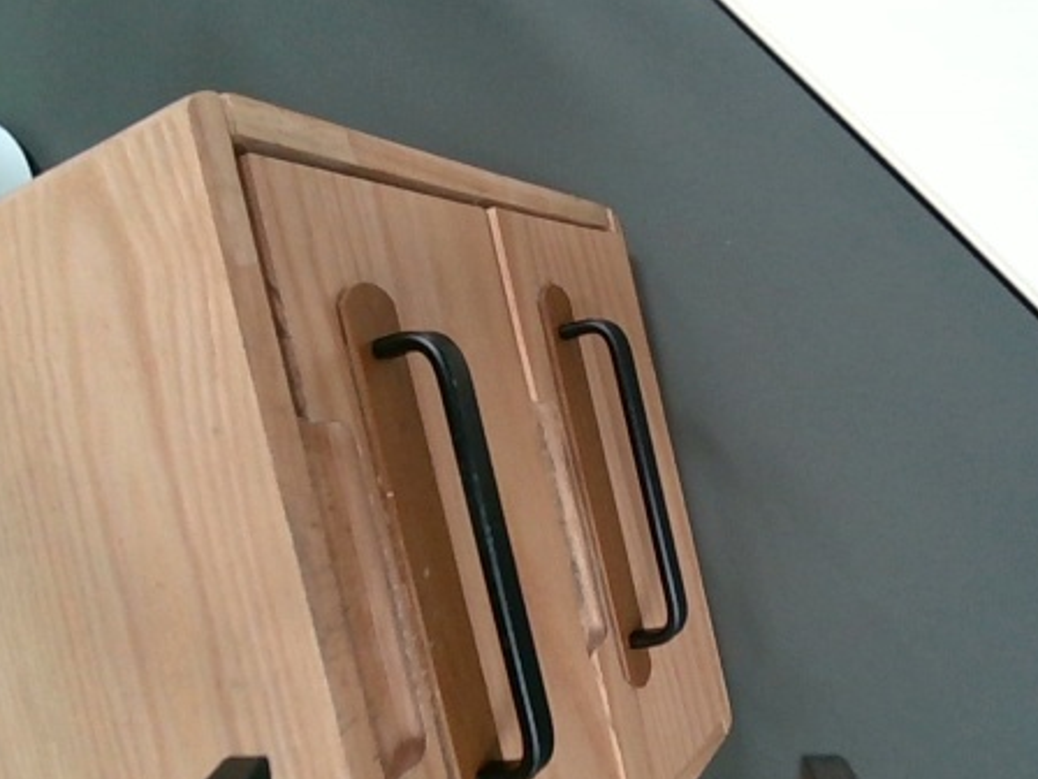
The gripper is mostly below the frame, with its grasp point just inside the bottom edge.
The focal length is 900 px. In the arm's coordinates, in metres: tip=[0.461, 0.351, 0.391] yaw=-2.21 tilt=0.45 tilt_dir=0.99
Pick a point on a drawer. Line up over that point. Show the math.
Drawer: at (369, 260)
Spot straight below the gripper: (875, 451)
Offset right in the image ≈ -0.145 m
Offset up in the image ≈ 0.103 m
Image right, in the arm's axes = (cos(yaw), sin(yaw)) = (cos(-2.21), sin(-2.21)) = (-0.597, -0.803)
Image up, in the arm's axes = (-sin(yaw), cos(yaw)) = (0.803, -0.597)
Move = offset right × image right + offset up × image up = -0.145 × (-0.597, -0.803) + 0.103 × (0.803, -0.597) = (0.169, 0.055) m
New position = tip + move = (0.461, 0.351) + (0.169, 0.055) = (0.630, 0.406) m
Distance to move = √(0.169² + 0.055²) = 0.178 m
Already lined up (within 0.02 m)? 0.178 ≥ 0.02, so no
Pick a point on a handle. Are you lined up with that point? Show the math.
Handle: at (457, 388)
Spot straight below the gripper: (875, 451)
Offset right in the image ≈ -0.100 m
Offset up in the image ≈ 0.056 m
Image right, in the arm's axes = (cos(yaw), sin(yaw)) = (cos(-2.21), sin(-2.21)) = (-0.597, -0.803)
Image up, in the arm's axes = (-sin(yaw), cos(yaw)) = (0.803, -0.597)
Move = offset right × image right + offset up × image up = -0.100 × (-0.597, -0.803) + 0.056 × (0.803, -0.597) = (0.105, 0.047) m
New position = tip + move = (0.461, 0.351) + (0.105, 0.047) = (0.566, 0.398) m
Distance to move = √(0.105² + 0.047²) = 0.115 m
Lined up (within 0.02 m)? 0.115 ≥ 0.02, so no
